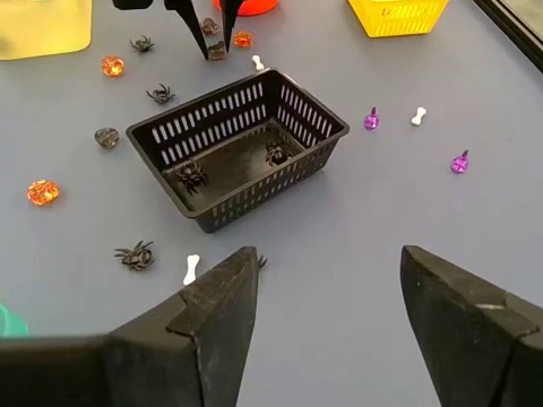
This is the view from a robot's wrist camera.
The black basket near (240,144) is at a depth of 37.0 centimetres.
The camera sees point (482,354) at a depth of 6.7 centimetres.
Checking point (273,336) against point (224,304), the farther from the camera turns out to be point (273,336).
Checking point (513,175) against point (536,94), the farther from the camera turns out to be point (536,94).
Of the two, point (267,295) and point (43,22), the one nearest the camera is point (267,295).
